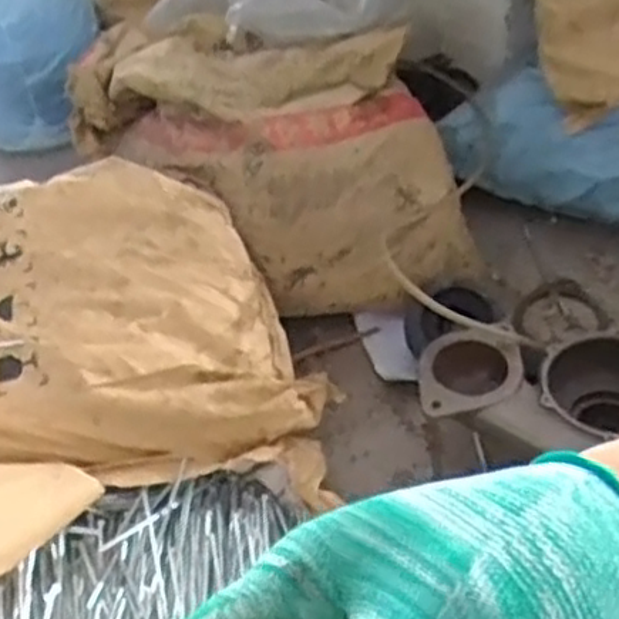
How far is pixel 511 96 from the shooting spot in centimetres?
118.4

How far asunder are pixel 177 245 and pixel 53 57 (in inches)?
24.65

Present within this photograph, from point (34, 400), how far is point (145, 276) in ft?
0.556

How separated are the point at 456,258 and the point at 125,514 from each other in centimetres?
50.4

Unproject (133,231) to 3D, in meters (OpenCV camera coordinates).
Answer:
(-0.191, -0.085, 0.946)

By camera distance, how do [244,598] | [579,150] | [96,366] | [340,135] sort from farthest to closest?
[579,150] → [340,135] → [96,366] → [244,598]

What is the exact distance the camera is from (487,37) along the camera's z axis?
4.298 ft

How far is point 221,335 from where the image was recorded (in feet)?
3.131

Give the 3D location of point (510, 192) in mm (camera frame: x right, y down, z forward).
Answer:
(278, -162, 1226)

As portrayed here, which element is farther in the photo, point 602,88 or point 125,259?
point 602,88

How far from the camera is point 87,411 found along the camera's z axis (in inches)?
35.28

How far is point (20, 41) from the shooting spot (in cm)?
137.4

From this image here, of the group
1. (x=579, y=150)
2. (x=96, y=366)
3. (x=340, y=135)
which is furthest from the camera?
(x=579, y=150)

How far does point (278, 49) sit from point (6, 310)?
503 millimetres

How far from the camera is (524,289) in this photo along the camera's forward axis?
3.778 ft

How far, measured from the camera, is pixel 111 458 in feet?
2.991

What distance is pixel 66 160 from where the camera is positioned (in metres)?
1.588

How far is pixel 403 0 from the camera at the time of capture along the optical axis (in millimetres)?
1265

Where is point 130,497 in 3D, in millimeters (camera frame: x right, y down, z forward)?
(-187, 195, 925)

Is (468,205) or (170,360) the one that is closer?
(170,360)

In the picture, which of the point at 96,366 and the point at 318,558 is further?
the point at 96,366

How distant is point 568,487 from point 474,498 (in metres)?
0.027

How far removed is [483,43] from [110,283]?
720 mm
